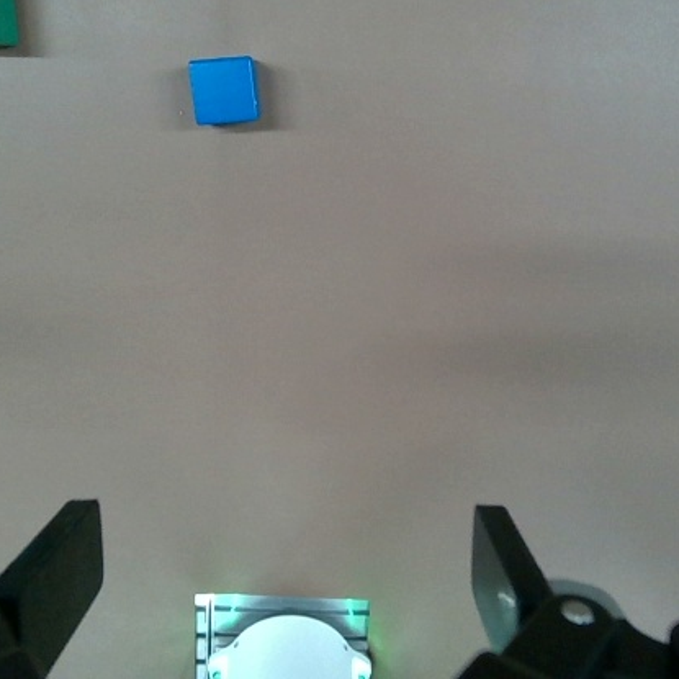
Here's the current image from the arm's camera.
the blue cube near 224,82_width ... 5.1 cm
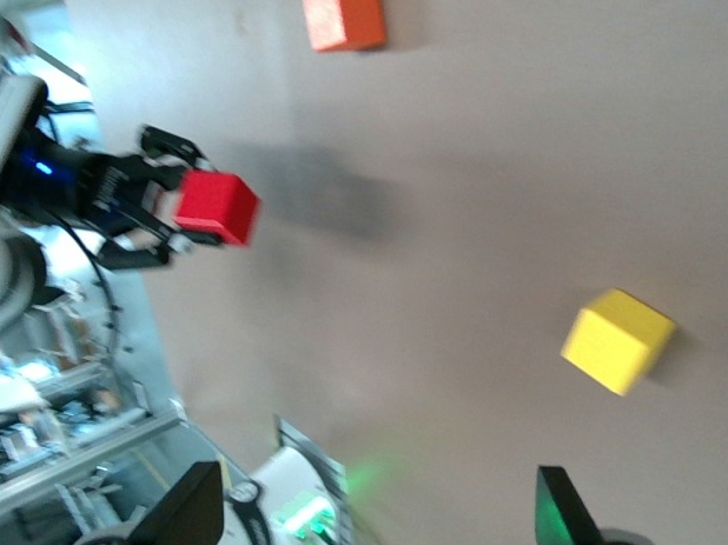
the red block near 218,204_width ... 6.7 cm
